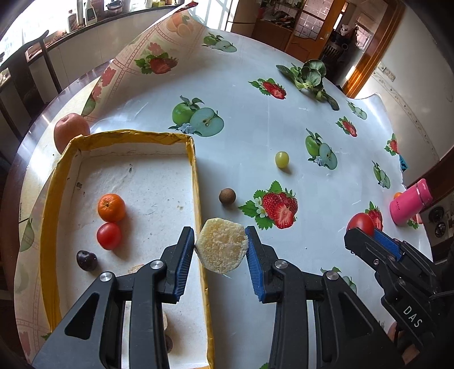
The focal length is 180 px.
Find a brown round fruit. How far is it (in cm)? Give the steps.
Pixel: (227, 195)
Edge pixels: (223, 189), (231, 204)
Apparent span = √((231 - 223)² + (204 - 189)²) = 17 px
True span ≈ 2.2 cm
Distance from the camera = focal length · true span / apparent span = 180 · 2.2 / 17 = 23.3 cm
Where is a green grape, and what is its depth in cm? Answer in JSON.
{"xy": [281, 159], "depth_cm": 26.3}
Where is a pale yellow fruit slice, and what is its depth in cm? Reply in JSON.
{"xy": [223, 248], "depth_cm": 9.9}
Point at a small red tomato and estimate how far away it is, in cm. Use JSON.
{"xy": [108, 236], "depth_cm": 15.7}
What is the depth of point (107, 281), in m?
0.06
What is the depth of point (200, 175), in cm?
24.2
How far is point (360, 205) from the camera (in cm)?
27.0
